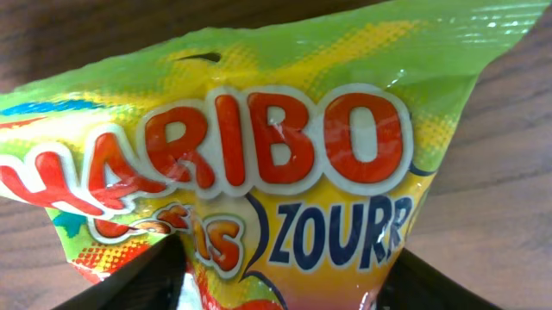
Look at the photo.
Which is the closer of the two, pixel x=301, y=76 or pixel x=526, y=220? pixel x=301, y=76
Which is the closer of the two, pixel x=532, y=274 or pixel x=105, y=55? pixel x=105, y=55
What depth does the camera see pixel x=215, y=273 at? 2.9in
